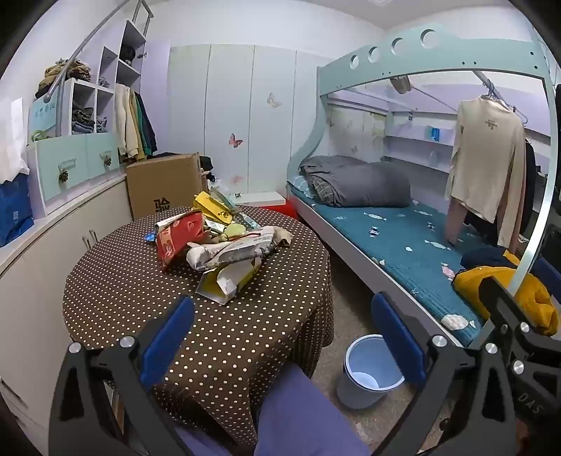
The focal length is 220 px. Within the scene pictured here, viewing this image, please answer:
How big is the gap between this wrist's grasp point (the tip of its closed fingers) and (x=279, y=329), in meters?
0.139

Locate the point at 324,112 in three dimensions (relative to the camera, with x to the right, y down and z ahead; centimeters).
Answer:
(40.2, -118.6, 183.1)

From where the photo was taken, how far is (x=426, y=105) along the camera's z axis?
1.458 metres

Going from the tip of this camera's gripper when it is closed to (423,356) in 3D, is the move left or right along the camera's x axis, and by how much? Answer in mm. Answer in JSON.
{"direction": "right", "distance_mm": 53}

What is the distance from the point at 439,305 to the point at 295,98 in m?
1.953

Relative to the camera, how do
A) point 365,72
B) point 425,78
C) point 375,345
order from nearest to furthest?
point 375,345
point 365,72
point 425,78

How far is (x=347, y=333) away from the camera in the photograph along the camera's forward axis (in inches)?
40.50

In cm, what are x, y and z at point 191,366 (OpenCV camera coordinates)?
(-9.8, 14.2, 18.4)

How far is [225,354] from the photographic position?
0.674ft

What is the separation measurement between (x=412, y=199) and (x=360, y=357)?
1.794m

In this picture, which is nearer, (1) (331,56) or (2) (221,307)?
(2) (221,307)

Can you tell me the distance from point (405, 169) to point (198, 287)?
234.5cm

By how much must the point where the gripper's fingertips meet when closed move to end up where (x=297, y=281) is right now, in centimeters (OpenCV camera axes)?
(2.3, 3.9, 20.0)

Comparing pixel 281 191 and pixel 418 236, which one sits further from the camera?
pixel 281 191

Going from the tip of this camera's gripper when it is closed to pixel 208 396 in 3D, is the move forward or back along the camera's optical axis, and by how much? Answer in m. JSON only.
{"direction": "forward", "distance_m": 0.049}

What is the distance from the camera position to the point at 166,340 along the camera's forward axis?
2.92 inches

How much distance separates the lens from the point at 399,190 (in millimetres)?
1593

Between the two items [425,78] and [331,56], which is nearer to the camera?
[425,78]

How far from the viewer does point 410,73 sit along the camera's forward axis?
2.424 feet

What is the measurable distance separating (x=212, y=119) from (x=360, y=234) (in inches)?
59.96

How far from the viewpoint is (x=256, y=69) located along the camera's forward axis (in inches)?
59.59

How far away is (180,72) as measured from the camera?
52.43 inches

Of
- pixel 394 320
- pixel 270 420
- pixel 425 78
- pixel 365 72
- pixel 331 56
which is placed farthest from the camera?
pixel 331 56

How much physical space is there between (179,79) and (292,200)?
1557mm

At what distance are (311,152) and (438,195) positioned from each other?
130.4cm

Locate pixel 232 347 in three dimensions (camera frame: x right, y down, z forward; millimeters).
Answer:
(-57, 127, 215)

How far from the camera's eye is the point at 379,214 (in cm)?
146.8
